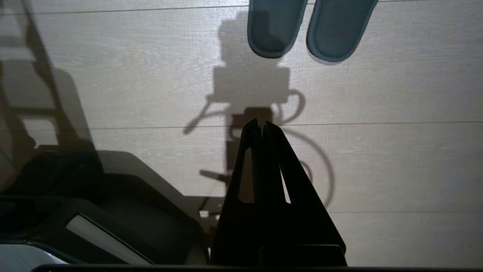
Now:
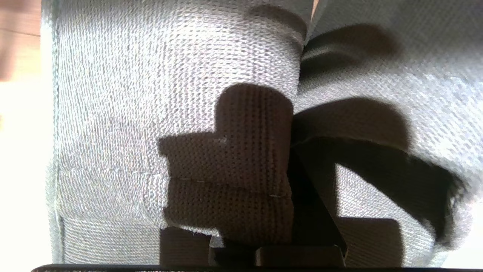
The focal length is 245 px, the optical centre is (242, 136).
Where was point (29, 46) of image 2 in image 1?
out of view
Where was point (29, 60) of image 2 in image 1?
out of view
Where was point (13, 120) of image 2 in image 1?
out of view
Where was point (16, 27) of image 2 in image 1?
out of view
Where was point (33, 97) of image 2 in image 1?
out of view
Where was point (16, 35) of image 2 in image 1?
out of view
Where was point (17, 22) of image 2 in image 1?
out of view
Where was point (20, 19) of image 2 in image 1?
out of view
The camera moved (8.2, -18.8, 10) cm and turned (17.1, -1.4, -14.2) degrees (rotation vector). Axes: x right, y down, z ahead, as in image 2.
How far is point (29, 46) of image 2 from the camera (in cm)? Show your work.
In image 1: out of view, so can't triangulate
Depth ~ 33.2 cm
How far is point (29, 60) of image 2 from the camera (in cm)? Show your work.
In image 1: out of view, so can't triangulate
Depth ~ 33.3 cm
